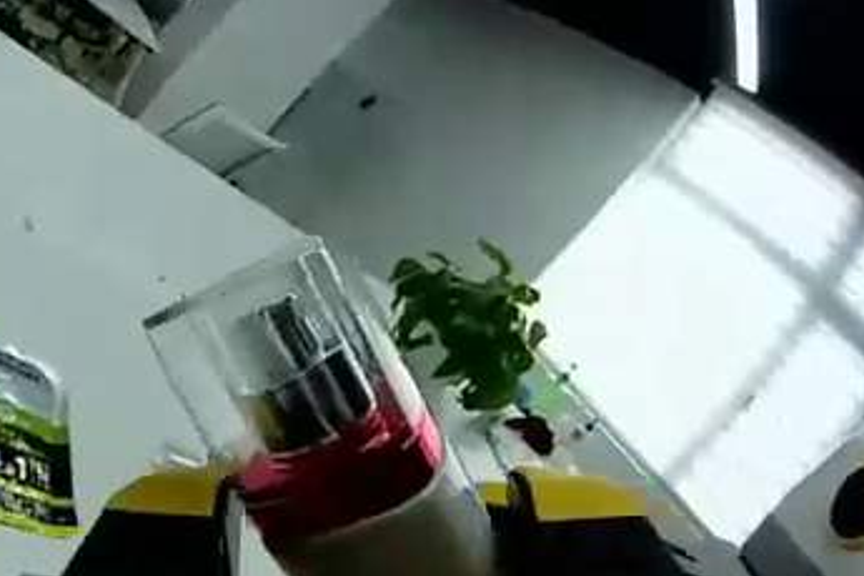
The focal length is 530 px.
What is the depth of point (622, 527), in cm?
6.2
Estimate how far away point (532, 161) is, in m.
2.897
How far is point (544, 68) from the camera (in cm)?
310.9
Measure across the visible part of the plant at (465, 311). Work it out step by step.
Actual span ≈ 35.0 cm
Edges: (409, 258), (527, 371)
Span in pixels = √((527 - 409)² + (371 - 258)²) = 163 px
